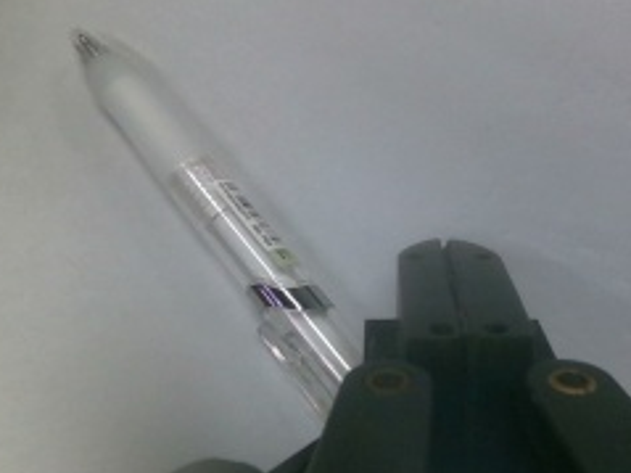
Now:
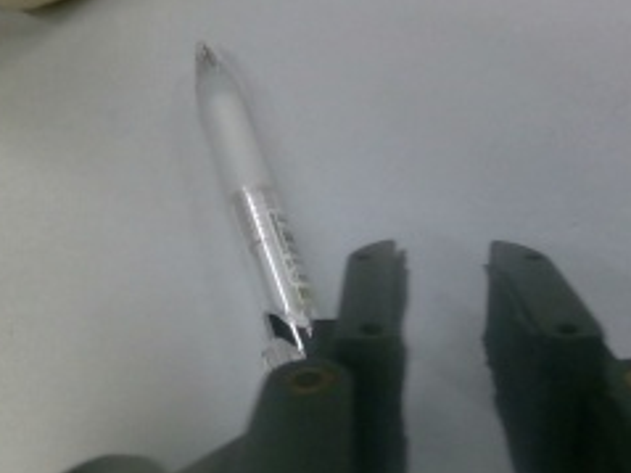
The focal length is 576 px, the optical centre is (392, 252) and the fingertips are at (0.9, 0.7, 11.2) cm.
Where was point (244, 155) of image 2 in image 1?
[171, 133]
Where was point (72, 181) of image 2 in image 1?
out of view
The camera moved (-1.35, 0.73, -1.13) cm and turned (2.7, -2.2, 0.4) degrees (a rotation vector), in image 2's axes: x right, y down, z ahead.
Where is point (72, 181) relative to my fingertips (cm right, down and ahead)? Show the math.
In image 1: out of view, so can't triangulate
Estimated depth ≈ 14.8 cm
Right of the camera = (x - centre x) * depth / focal length = (72 - 392) * 14.8 / 576 = -8.2 cm
Down from the camera = (y - centre y) * depth / focal length = (181 - 252) * 14.8 / 576 = -1.8 cm
From the fingertips = (right, down, depth) - fingertips = (-8.2, -1.8, 14.8) - (0.9, 0.7, 11.2) = (-9.1, -2.5, 3.6) cm
Would closing now pinch that exact spot? no
